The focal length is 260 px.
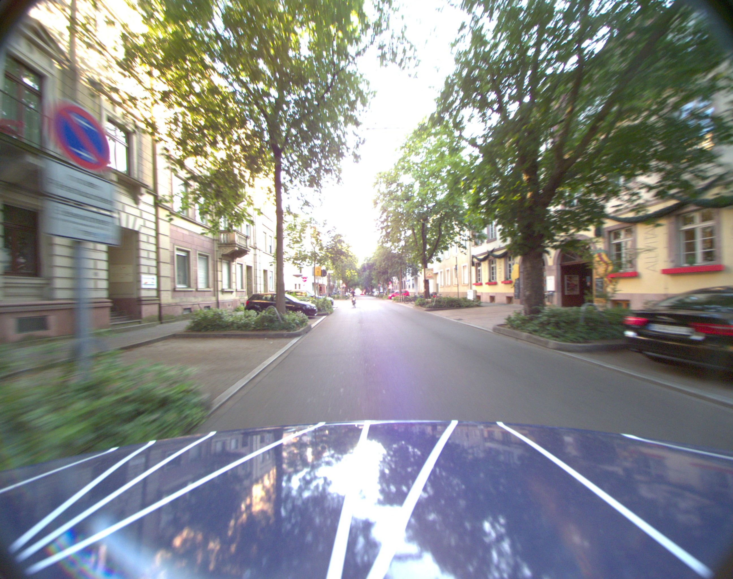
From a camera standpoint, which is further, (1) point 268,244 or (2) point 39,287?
(1) point 268,244

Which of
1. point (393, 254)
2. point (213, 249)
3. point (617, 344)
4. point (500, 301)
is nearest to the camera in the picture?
point (617, 344)

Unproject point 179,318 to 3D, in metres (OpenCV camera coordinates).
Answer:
(-8.83, 1.22, 12.06)

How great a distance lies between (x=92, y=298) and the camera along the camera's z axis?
8106mm

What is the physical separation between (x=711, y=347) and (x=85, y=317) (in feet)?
46.5

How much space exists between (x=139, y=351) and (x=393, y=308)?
1727 centimetres

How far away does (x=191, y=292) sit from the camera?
43.0 ft

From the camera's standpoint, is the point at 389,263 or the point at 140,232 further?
the point at 389,263

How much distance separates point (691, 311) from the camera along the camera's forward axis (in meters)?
4.17

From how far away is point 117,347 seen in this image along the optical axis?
286 inches

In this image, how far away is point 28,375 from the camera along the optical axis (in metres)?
2.48

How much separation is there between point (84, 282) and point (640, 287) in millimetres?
19695

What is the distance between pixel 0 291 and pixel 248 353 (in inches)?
232

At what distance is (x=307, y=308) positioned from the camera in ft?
46.1

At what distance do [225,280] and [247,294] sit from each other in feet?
14.6

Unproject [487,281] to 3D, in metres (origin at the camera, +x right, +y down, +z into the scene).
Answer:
(10.38, -0.95, 22.37)

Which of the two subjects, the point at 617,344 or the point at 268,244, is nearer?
the point at 617,344

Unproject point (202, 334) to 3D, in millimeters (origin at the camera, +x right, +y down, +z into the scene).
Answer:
(-5685, 1431, 8851)

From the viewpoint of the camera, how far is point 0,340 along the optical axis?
606 centimetres

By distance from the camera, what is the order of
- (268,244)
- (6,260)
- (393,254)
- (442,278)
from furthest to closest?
(442,278)
(393,254)
(268,244)
(6,260)

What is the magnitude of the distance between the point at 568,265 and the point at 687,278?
5308 mm

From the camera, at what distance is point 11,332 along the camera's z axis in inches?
246

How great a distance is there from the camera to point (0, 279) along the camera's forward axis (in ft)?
20.8
